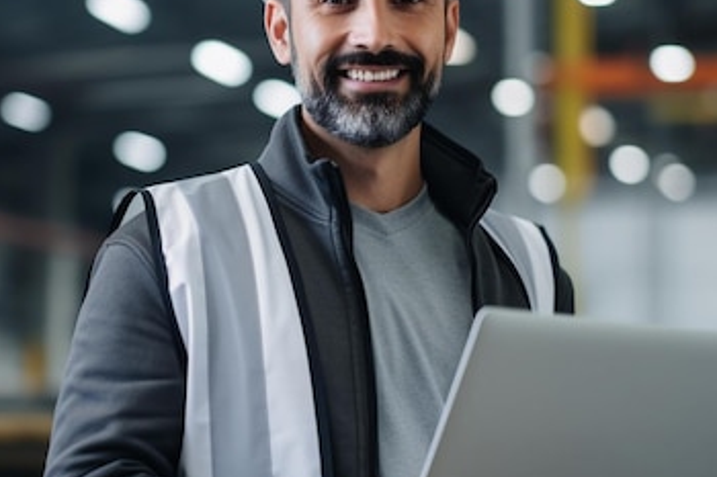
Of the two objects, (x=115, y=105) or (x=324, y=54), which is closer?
(x=324, y=54)

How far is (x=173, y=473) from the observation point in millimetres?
1461

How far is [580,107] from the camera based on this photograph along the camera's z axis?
1131 centimetres

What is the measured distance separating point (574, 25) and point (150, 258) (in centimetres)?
1088

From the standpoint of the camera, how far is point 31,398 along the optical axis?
1481cm

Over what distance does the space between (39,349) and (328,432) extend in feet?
72.9

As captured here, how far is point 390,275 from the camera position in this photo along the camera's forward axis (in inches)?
64.6

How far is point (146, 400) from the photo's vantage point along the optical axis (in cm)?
142

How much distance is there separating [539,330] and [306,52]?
1.77 ft

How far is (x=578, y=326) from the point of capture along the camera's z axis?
1274 mm

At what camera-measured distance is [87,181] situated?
21.3 meters

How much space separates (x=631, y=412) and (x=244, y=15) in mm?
11286

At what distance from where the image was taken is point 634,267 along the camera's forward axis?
2750 cm

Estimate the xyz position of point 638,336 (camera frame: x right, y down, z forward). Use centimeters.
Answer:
(27, 10, 134)

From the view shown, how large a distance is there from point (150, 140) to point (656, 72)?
10.0m

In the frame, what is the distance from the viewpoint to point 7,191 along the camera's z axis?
816 inches

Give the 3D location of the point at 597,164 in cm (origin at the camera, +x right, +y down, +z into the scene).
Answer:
(476, -148, 2720)

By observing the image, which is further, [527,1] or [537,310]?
[527,1]

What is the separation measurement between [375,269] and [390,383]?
150 millimetres

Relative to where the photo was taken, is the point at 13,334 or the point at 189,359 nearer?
the point at 189,359

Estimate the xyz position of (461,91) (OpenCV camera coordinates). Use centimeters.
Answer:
(151, -217, 1978)

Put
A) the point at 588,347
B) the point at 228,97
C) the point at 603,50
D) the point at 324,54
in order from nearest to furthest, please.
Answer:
1. the point at 588,347
2. the point at 324,54
3. the point at 228,97
4. the point at 603,50

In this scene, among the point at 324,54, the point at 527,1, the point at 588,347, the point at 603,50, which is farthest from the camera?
the point at 603,50
